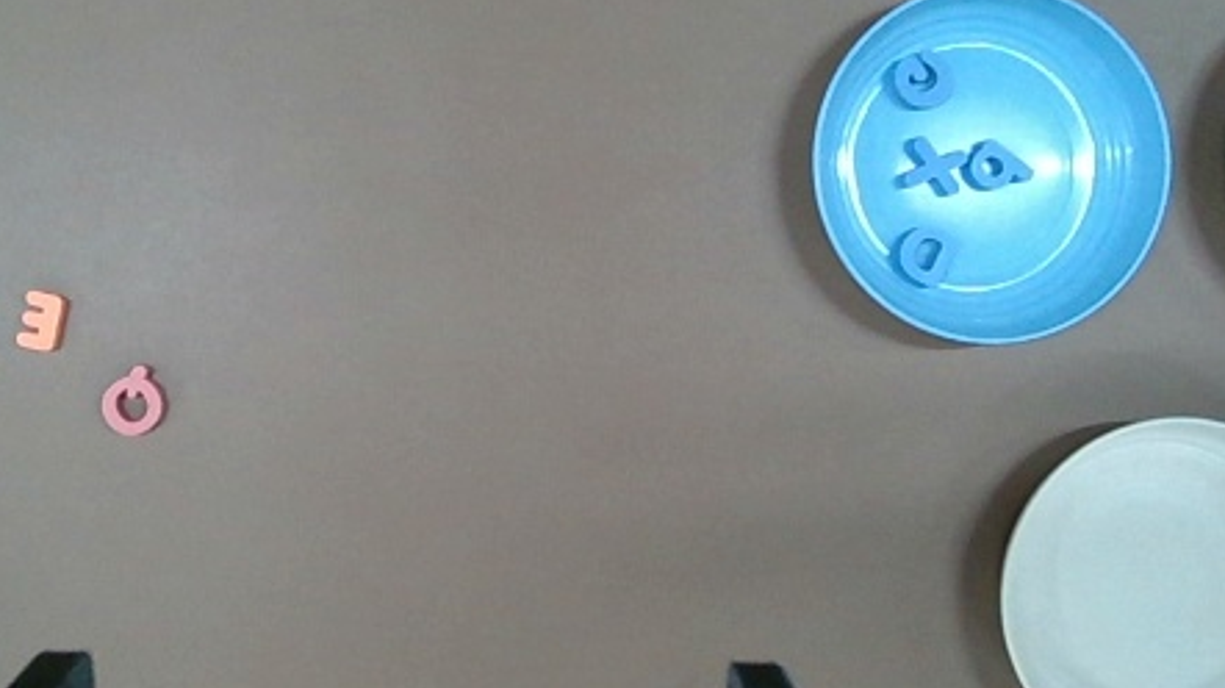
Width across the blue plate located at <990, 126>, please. 0.195 m
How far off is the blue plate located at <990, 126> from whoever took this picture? 0.601 m
